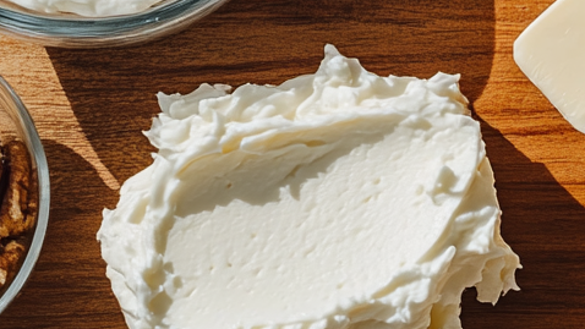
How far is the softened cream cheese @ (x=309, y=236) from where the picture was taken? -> 37.3 cm.
